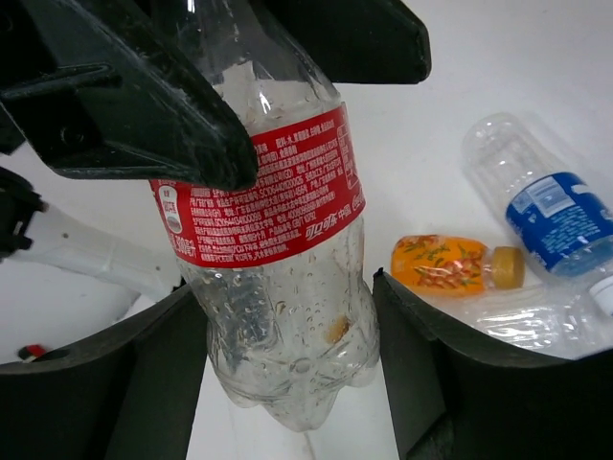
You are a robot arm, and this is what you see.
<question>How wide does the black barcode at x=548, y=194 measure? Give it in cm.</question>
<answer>2.4</answer>
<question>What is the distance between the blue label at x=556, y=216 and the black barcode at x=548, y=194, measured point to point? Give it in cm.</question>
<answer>2.2</answer>
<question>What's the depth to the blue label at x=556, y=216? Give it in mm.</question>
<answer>294</answer>
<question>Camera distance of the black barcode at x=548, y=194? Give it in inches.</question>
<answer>12.0</answer>
